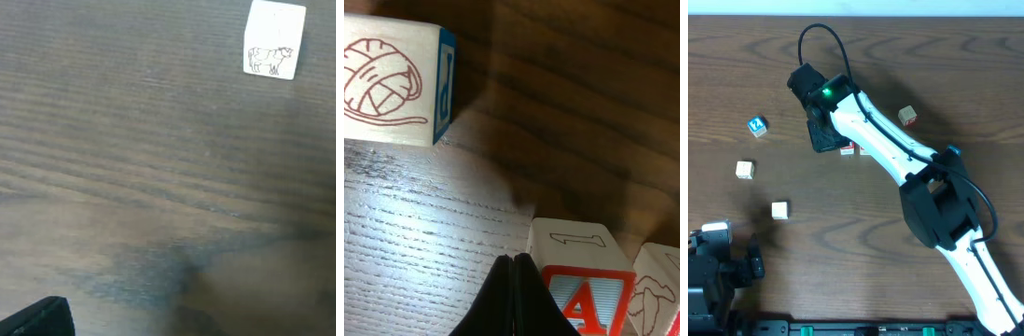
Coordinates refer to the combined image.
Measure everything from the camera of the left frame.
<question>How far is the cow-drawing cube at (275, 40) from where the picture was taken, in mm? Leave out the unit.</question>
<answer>197</answer>
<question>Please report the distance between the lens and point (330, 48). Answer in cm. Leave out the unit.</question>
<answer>22.5</answer>
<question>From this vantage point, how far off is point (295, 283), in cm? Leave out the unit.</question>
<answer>16.4</answer>
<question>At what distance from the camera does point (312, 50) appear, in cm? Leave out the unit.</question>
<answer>22.6</answer>
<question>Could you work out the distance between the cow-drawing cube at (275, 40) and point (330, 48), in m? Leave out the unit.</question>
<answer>0.052</answer>
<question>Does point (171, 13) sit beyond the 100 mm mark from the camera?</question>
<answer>yes</answer>
